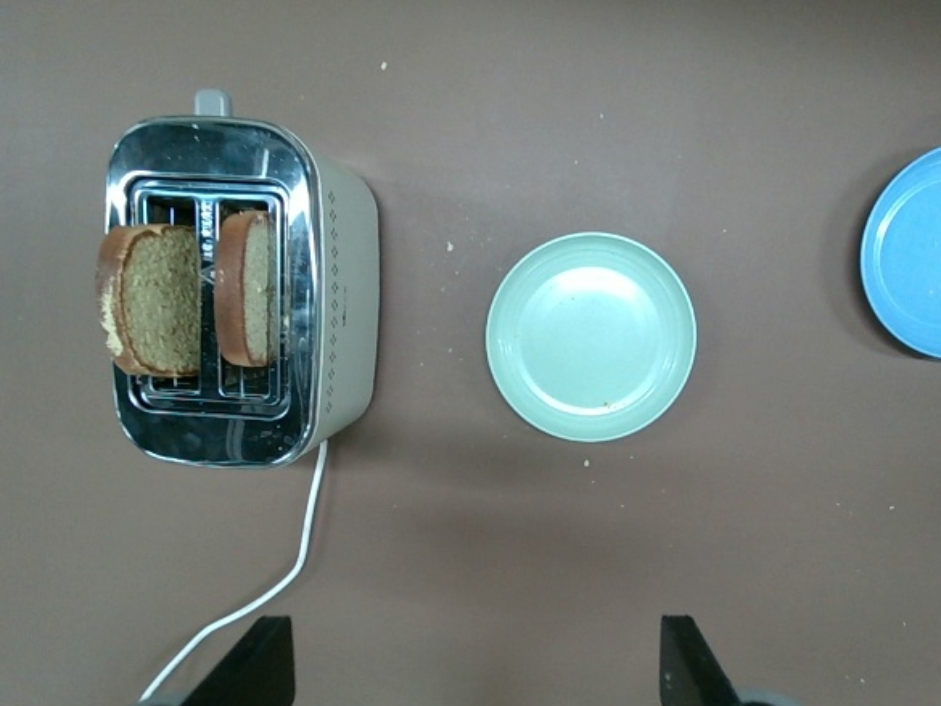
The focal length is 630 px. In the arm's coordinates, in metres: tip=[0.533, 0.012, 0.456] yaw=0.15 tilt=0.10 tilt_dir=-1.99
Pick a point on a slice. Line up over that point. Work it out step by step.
Slice: pixel (147, 277)
Going straight down, the gripper lands at: (533, 375)
Offset right in the image ≈ -0.250 m
Offset up in the image ≈ 0.099 m
Image right, in the arm's axes = (cos(yaw), sin(yaw)) = (cos(0.15), sin(0.15)) = (0.989, 0.149)
Image up, in the arm's axes = (-sin(yaw), cos(yaw)) = (-0.149, 0.989)
Move = offset right × image right + offset up × image up = -0.250 × (0.989, 0.149) + 0.099 × (-0.149, 0.989) = (-0.262, 0.061) m
New position = tip + move = (0.533, 0.012) + (-0.262, 0.061) = (0.271, 0.073) m
Distance to move = √((-0.262)² + 0.061²) = 0.269 m
Lined up before moving (within 0.02 m)? 0.269 ≥ 0.02, so no
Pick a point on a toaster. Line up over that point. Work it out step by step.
Toaster: pixel (211, 164)
Going straight down, the gripper lands at: (533, 375)
Offset right in the image ≈ -0.211 m
Offset up in the image ≈ 0.175 m
Image right, in the arm's axes = (cos(yaw), sin(yaw)) = (cos(0.15), sin(0.15)) = (0.989, 0.149)
Image up, in the arm's axes = (-sin(yaw), cos(yaw)) = (-0.149, 0.989)
Move = offset right × image right + offset up × image up = -0.211 × (0.989, 0.149) + 0.175 × (-0.149, 0.989) = (-0.235, 0.142) m
New position = tip + move = (0.533, 0.012) + (-0.235, 0.142) = (0.298, 0.154) m
Distance to move = √((-0.235)² + 0.142²) = 0.275 m
Lined up before moving (within 0.02 m)? 0.275 ≥ 0.02, so no
